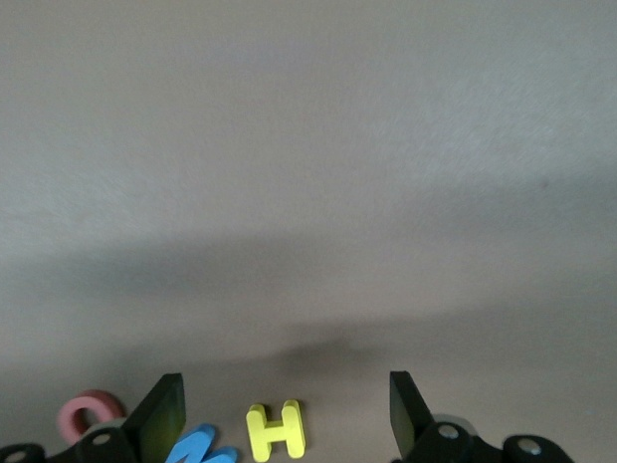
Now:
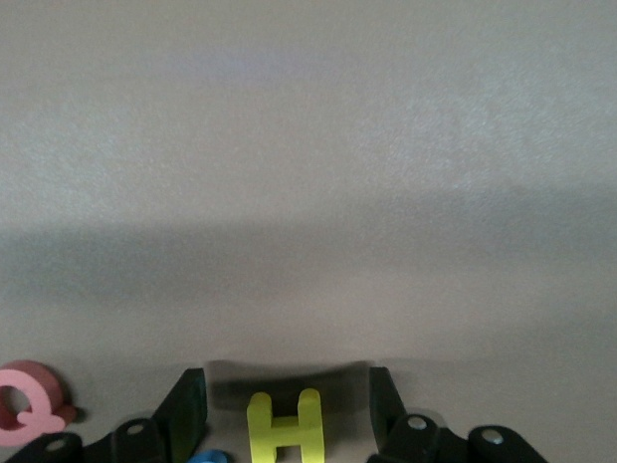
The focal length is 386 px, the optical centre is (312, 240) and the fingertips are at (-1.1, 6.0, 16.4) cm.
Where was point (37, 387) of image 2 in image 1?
[104, 408]
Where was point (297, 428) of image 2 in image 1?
[282, 428]
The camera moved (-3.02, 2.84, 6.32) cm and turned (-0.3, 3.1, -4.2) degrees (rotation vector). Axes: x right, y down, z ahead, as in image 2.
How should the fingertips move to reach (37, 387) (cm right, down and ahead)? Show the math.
In image 1: (104, 408)
Lens distortion: small, but the shift is too small to rely on once the turn is undone
Depth by eye: about 15.1 cm
Right of the camera: about -10.9 cm
Down from the camera: about 5.8 cm
From the fingertips = (right, down, depth) - fingertips = (-10.9, 5.8, 15.1) - (-1.1, 6.0, 16.4) = (-9.8, -0.2, -1.3) cm
Between the fingers? no
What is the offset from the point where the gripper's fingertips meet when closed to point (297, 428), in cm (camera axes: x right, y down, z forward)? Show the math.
In image 1: (282, 428)
Lens distortion: small
Corrected for the turn = (282, 428) rotated by (0.3, -3.1, 4.2) degrees = (247, 423)
Disparity in x = 247 - 297 = -50 px
Pixels from centre = 247 - 312 = -65 px
Depth = (focal length * move right - pixels from centre * move ahead) / disparity = (386 * (-3.02) - (-65) * 6.32) / (-50) = (-1165.72 - (-410.8)) / (-50) = -754.92 / (-50) = 15.1 cm
Right of the camera = (x - centre x) * depth / focal length = (297 - 312) * 15.1 / 386 = -0.6 cm
Down from the camera = (y - centre y) * depth / focal length = (428 - 240) * 15.1 / 386 = 7.4 cm
From the fingertips = (right, down, depth) - fingertips = (-0.6, 7.4, 15.1) - (-1.1, 6.0, 16.4) = (0.5, 1.4, -1.3) cm
Between the fingers? maybe
